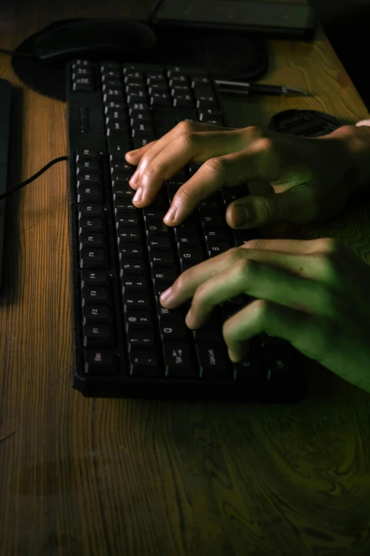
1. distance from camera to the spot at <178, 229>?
65.8 centimetres
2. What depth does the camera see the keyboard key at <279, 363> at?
58.1 centimetres
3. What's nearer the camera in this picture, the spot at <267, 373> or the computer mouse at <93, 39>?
the spot at <267, 373>
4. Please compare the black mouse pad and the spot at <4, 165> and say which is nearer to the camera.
the spot at <4, 165>
